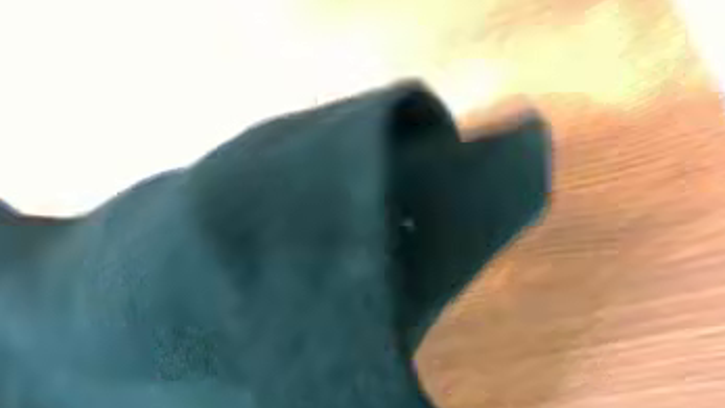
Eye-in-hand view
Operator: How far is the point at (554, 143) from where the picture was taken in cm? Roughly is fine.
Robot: 27 cm
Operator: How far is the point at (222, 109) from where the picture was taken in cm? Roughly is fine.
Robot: 35 cm
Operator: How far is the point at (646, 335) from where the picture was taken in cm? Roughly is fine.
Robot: 25 cm
